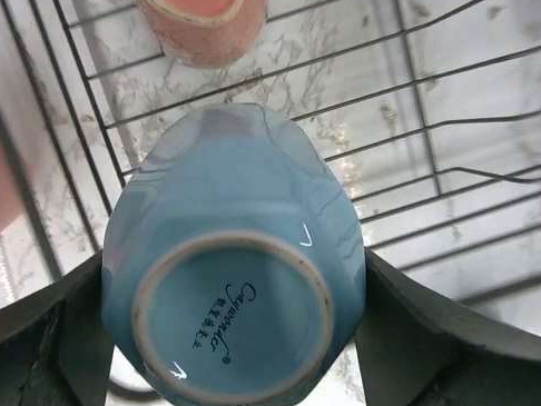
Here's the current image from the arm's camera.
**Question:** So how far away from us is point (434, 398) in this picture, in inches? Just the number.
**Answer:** 3.2

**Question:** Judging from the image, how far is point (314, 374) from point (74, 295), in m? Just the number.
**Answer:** 0.059

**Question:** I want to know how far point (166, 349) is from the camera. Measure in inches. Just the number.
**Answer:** 3.8

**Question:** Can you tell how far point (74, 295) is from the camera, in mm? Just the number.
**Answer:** 97

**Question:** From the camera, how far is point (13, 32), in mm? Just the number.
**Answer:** 260

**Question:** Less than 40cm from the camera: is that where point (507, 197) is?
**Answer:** Yes

